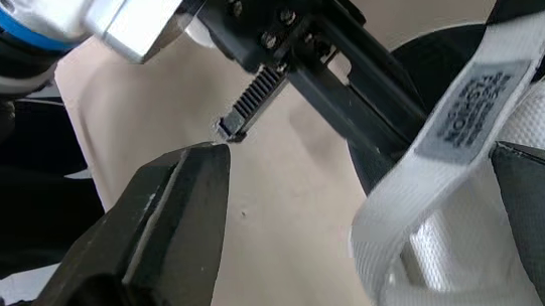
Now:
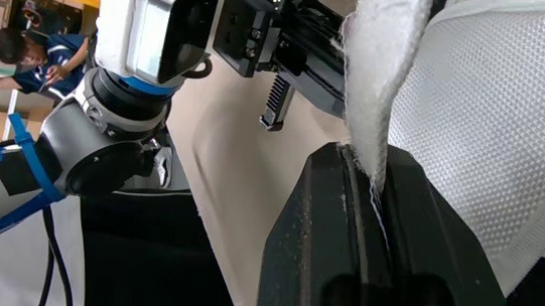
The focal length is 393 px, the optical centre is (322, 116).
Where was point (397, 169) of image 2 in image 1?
on the gripper
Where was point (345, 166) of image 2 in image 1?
on the gripper
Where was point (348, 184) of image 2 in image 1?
on the gripper
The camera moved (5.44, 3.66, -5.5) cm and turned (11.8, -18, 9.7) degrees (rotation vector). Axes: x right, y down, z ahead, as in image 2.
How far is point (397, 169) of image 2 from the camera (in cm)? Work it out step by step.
Match in image 1: it moves with the camera, so can't triangulate
Estimated depth ≈ 7.3 cm
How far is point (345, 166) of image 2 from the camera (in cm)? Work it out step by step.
Match in image 1: it moves with the camera, so can't triangulate
Estimated depth ≈ 7.4 cm
